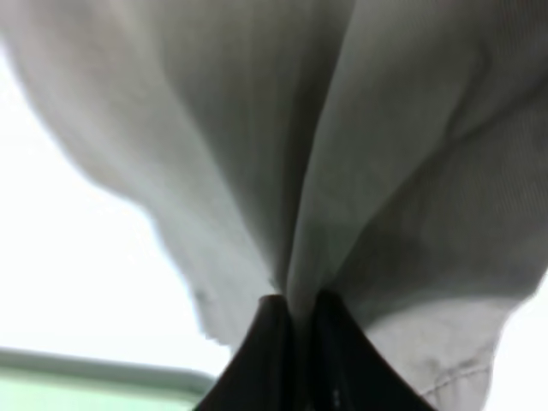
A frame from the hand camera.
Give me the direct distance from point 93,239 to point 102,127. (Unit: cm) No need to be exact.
Taking depth into account, point 93,239 and point 102,127 are 6 cm apart.

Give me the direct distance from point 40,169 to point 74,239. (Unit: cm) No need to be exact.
Taking depth into account, point 40,169 and point 74,239 are 4 cm apart.

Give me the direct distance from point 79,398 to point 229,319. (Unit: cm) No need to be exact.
Taking depth into account, point 79,398 and point 229,319 are 12 cm apart.

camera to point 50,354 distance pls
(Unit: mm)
The camera is separated from point 50,354 by 301 mm.

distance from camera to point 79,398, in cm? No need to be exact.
From the viewpoint of this photo, point 79,398 is 31 cm away.

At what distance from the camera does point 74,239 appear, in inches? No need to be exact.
Along the camera's viewing axis, point 74,239 is 10 in out.

